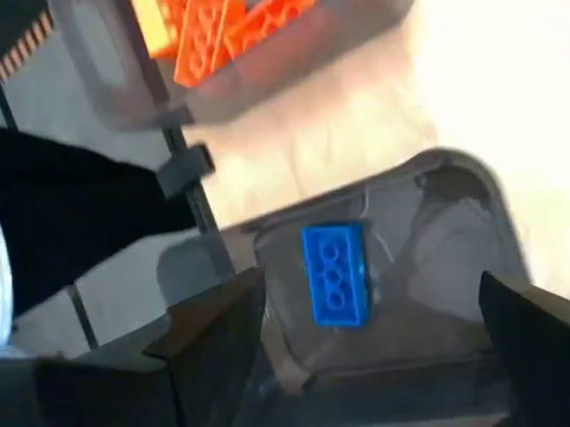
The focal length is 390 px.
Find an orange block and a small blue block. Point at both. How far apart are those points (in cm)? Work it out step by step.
Orange block: pixel (201, 46), depth ≈ 25.2 cm
Small blue block: pixel (333, 243), depth ≈ 24.2 cm
Offset across the image ≈ 15.5 cm
Depth offset = 25.2 - 24.2 = 1.0 cm
Straight-line distance = √(offset across the image² + depth offset²) = √(15.5² + 1.0²) = 15.5 cm
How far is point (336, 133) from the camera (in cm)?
25.6
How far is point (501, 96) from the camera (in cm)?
21.3
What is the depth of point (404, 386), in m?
0.256
